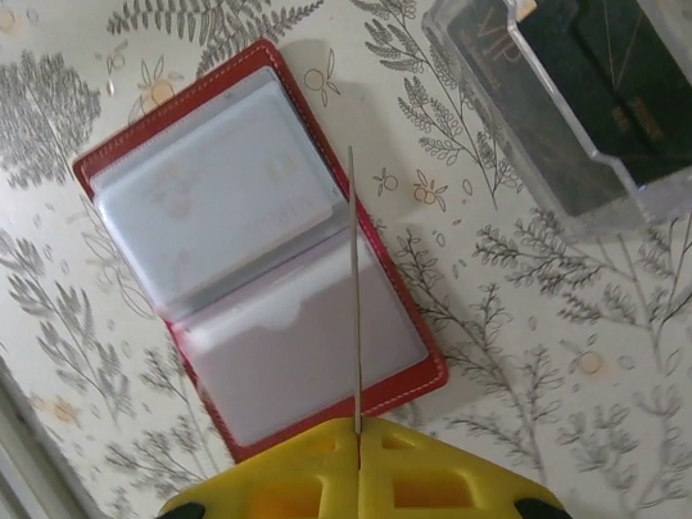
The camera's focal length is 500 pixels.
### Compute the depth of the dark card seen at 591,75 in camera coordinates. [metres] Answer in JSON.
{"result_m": 0.153}

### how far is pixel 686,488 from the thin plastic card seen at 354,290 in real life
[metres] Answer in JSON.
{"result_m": 0.158}

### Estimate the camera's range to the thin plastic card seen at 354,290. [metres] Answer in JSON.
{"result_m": 0.204}

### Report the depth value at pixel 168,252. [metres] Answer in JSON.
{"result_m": 0.211}

